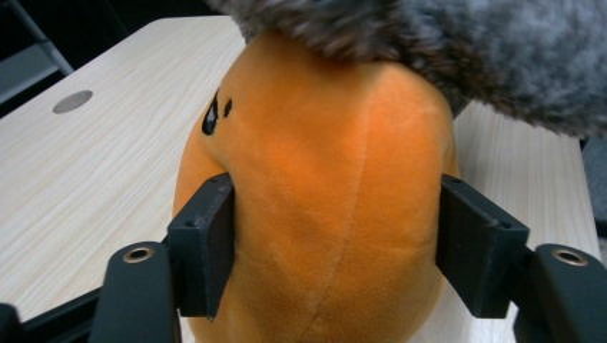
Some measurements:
Query: What is the direct line distance between the surface at (191,66) and the surface at (430,120), in centimetres?
Result: 37.7 cm
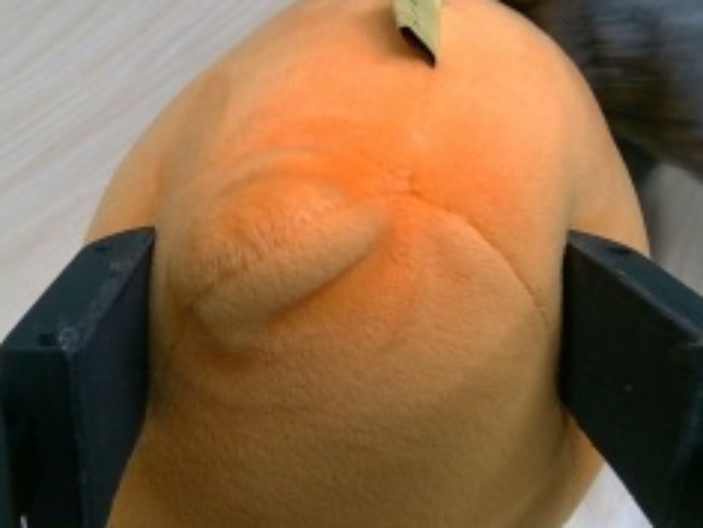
Query: What is the direct line distance between the surface at (367,174) and the surface at (531,386), in centimetres?
Result: 3.5 cm
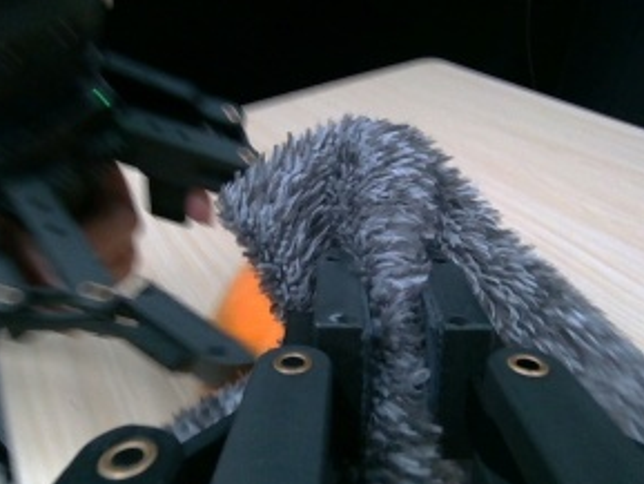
Query: What is the direct line distance between the surface at (81,248) and the surface at (627,295), in centimetres?
Result: 31.5 cm
